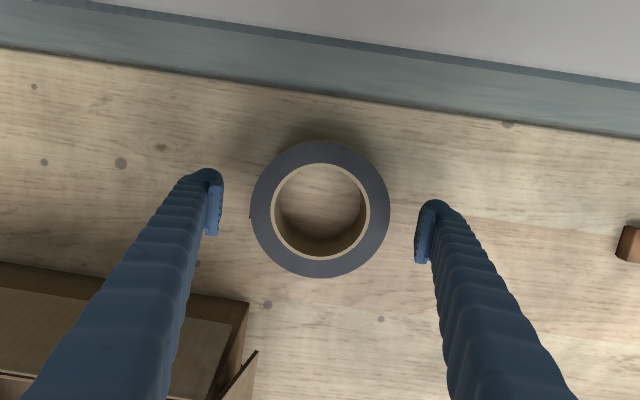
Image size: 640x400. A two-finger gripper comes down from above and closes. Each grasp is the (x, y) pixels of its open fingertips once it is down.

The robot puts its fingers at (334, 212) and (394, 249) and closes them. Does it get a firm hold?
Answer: Yes

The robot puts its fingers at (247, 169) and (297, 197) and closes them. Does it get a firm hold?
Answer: Yes

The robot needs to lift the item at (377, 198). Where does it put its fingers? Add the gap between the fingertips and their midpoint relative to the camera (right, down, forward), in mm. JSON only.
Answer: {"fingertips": [[244, 202], [293, 204]], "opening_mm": 44, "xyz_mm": [-46, 3, 334]}

